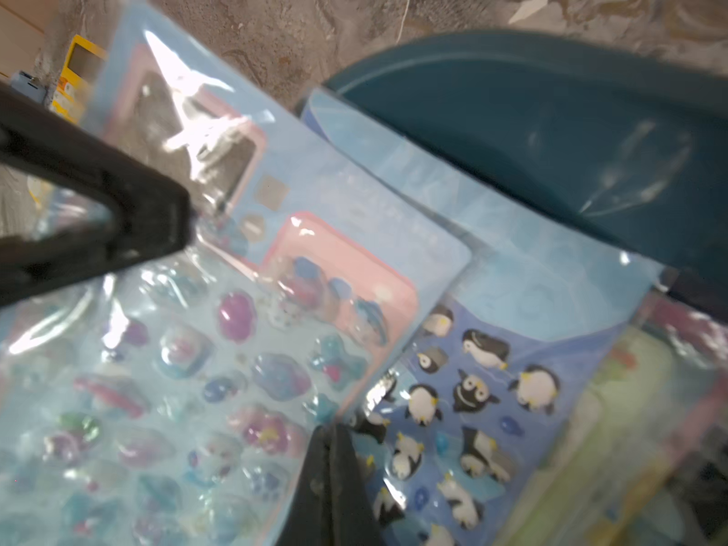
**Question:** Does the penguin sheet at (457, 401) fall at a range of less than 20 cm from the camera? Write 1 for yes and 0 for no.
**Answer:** 1

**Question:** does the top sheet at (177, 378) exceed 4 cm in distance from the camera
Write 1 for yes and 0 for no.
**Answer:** 1

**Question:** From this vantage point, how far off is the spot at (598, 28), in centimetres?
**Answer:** 11.5

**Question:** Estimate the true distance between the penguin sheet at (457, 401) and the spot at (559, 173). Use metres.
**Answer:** 0.059

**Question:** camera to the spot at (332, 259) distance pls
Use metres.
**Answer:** 0.083

